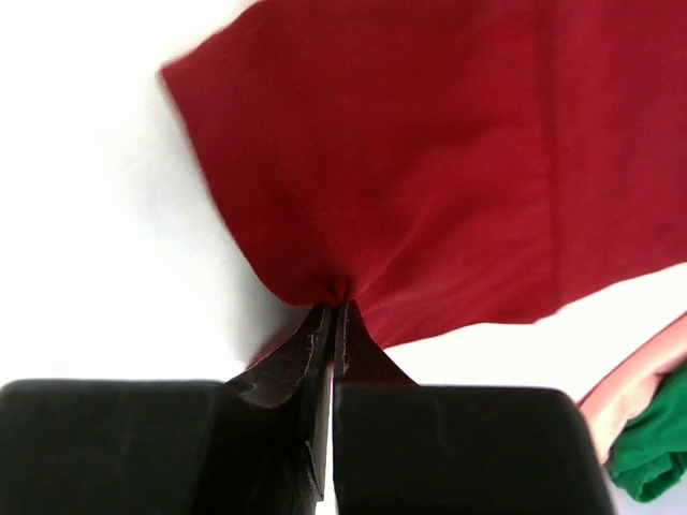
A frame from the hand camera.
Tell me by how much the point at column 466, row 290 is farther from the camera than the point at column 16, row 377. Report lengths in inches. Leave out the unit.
2.1
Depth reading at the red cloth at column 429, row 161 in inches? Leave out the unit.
6.4
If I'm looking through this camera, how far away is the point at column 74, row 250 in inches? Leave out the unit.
5.4
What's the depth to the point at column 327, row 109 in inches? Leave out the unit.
5.4
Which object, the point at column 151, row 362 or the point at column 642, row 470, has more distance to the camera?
point at column 642, row 470
